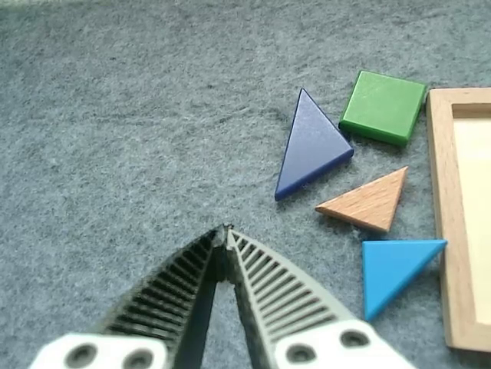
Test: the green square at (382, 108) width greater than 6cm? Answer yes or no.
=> No.
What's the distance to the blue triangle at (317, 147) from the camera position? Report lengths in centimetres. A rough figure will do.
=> Roughly 17cm from the viewpoint.
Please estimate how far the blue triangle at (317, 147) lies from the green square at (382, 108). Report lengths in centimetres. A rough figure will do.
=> 4cm
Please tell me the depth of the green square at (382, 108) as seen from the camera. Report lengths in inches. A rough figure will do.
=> Estimated at 7in.
